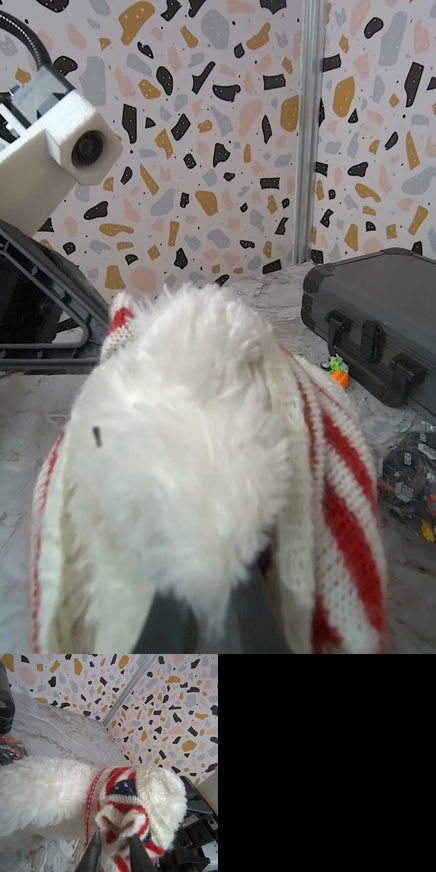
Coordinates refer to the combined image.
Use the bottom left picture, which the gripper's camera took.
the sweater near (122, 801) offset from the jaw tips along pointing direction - 0.02 meters
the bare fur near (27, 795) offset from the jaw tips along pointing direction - 0.02 meters
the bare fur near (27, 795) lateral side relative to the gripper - left
